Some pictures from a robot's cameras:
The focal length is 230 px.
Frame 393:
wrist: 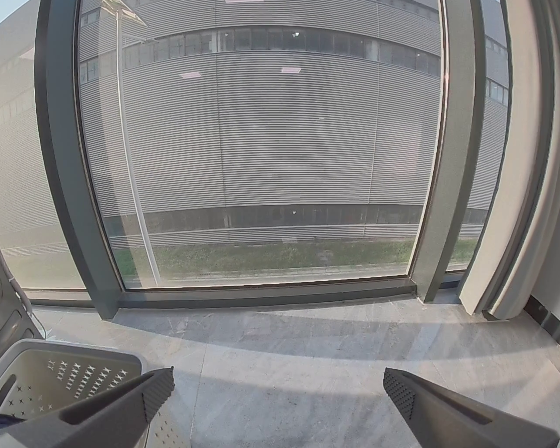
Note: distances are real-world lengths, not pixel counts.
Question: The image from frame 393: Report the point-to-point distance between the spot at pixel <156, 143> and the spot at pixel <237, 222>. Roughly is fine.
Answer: I get 42 cm.

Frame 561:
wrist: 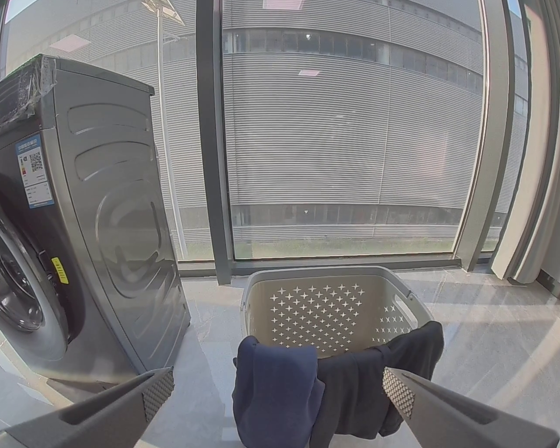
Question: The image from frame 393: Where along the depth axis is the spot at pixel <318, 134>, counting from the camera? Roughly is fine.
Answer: Estimated at 80 cm.

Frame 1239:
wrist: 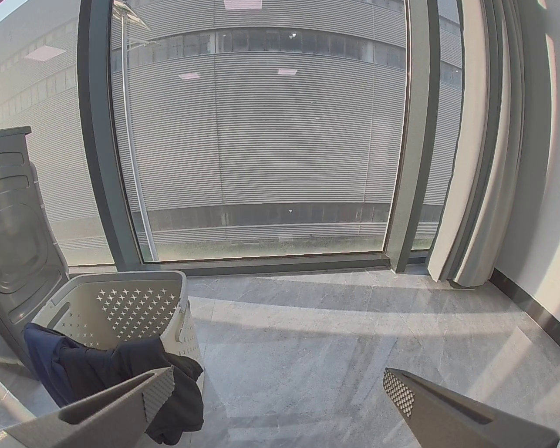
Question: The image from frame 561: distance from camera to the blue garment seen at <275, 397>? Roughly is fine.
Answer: Maybe 30 cm.

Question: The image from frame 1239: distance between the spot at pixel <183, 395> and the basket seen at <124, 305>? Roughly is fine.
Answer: Roughly 36 cm.

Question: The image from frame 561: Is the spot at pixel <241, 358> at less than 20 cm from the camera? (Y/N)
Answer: N.

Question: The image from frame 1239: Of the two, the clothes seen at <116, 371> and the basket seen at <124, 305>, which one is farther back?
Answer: The farther one is the basket.

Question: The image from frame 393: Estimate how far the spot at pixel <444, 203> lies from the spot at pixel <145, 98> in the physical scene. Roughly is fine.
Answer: approx 120 cm

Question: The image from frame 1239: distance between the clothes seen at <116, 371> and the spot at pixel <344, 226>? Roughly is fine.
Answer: ~117 cm

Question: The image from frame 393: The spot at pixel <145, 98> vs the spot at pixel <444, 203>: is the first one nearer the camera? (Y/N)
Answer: Y.

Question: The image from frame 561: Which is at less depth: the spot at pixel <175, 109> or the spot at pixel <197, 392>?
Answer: the spot at pixel <197, 392>

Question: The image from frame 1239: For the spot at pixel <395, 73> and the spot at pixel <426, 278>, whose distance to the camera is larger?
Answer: The more distant is the spot at pixel <426, 278>.

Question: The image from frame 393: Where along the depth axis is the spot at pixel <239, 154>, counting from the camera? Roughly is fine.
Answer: Estimated at 80 cm.

